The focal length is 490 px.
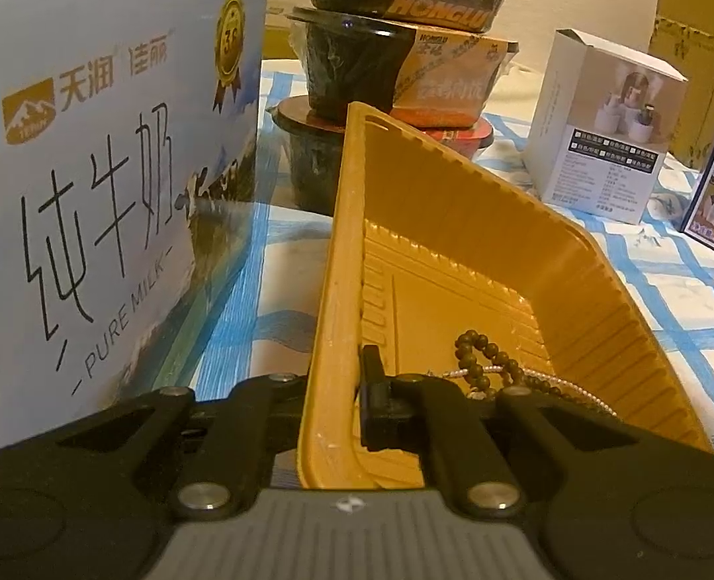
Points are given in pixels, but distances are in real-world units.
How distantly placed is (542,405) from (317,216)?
1.063 ft

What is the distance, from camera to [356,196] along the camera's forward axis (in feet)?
0.663

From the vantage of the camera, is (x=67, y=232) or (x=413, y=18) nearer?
(x=67, y=232)

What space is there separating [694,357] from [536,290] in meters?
0.152

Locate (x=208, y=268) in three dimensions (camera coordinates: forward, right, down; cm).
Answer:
(25.3, -7.9, -1.0)

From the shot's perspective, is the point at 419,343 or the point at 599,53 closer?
the point at 419,343

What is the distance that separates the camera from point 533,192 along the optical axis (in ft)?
1.752

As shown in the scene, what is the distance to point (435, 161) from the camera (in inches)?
12.26

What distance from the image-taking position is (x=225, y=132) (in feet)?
0.782

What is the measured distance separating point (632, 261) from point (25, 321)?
490 millimetres

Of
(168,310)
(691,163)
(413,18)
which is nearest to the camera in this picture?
(168,310)

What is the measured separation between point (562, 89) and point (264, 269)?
1.249 ft

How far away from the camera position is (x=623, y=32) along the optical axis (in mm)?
1132

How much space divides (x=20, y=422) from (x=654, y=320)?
0.427 m

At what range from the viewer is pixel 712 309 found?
39.1 centimetres

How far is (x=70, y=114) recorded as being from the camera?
0.333ft

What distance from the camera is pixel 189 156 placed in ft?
0.635

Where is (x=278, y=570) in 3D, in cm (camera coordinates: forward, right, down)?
(4.9, -0.9, 3.2)

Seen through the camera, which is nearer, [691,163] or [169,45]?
[169,45]

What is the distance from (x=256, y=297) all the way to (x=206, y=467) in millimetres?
255

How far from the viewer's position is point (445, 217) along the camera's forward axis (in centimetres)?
33.2

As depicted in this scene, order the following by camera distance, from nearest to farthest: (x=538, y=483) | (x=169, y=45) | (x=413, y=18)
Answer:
(x=538, y=483) → (x=169, y=45) → (x=413, y=18)

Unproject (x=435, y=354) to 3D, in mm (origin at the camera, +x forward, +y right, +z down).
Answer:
(260, 42, 35)
